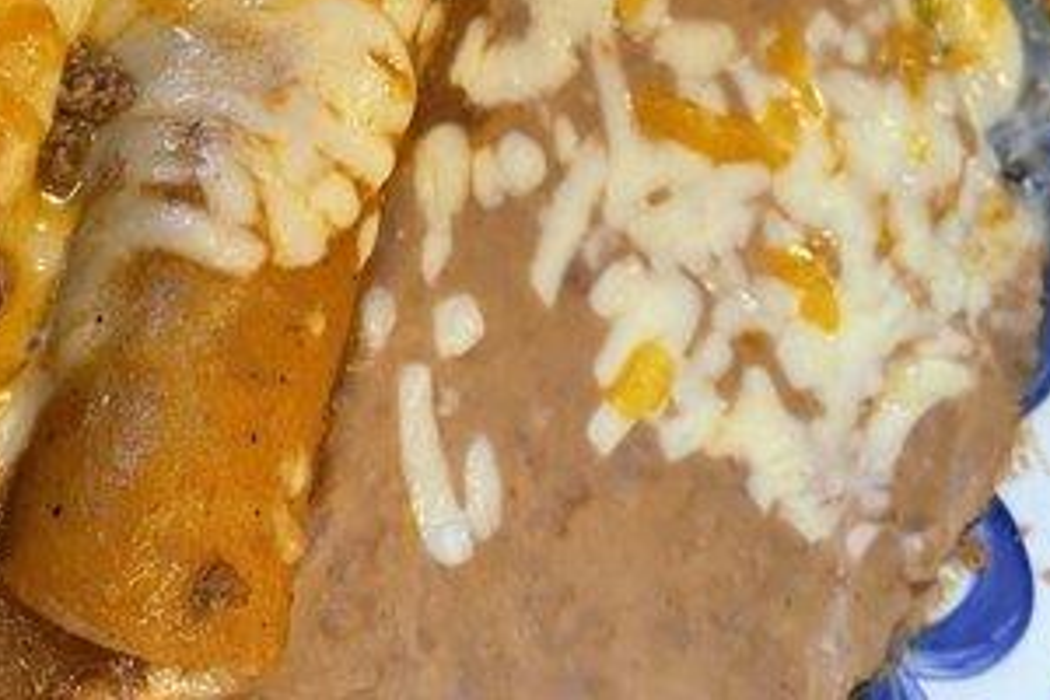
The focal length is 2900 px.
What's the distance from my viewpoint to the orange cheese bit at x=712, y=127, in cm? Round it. The orange cheese bit at x=712, y=127 sits about 40 centimeters away.
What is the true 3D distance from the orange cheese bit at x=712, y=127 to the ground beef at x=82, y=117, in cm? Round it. I'd say 10 centimeters.
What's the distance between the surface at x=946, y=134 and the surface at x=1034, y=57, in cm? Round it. My estimate is 2 centimeters.
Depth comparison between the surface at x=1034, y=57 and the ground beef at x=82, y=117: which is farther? The surface at x=1034, y=57 is the farther one.
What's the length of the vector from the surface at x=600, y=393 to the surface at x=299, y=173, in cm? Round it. Roughly 6 centimeters.
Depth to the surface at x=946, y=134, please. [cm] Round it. Estimated at 42 centimeters.
